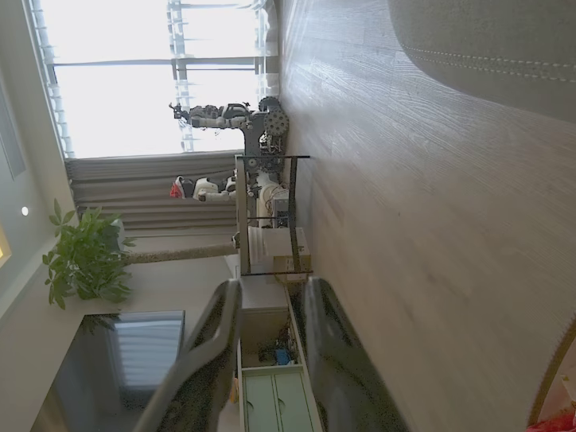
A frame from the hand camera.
Question: Can you tell if the spot at (371, 6) is closer to the camera than the spot at (273, 17)? Return JSON.
Answer: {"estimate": true}

Question: Can you tell if the spot at (25, 54) is closer to the camera than the spot at (541, 149)? Return JSON.
Answer: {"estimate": false}

Question: Can you tell if the spot at (143, 149) is closer to the camera than the spot at (113, 357)? Return JSON.
Answer: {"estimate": false}

Question: How far away from the viewer does the spot at (113, 309) sit? Use m. Return JSON.
Answer: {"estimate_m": 3.26}

Question: How far is the spot at (541, 149) from the spot at (25, 54)? Use m. Return JSON.
Answer: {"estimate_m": 4.28}

